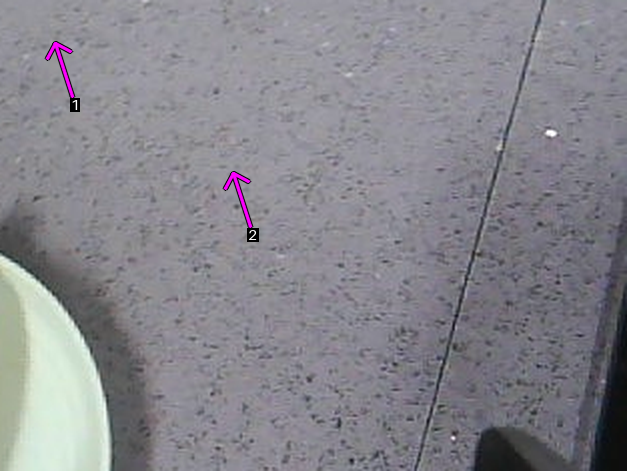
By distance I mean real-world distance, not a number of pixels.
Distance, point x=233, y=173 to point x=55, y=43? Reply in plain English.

The distance separating point x=233, y=173 and point x=55, y=43 is roughly 113 mm.

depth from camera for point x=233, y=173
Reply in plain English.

Along the camera's viewing axis, point x=233, y=173 is 438 mm out.

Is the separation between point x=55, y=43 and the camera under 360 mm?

No

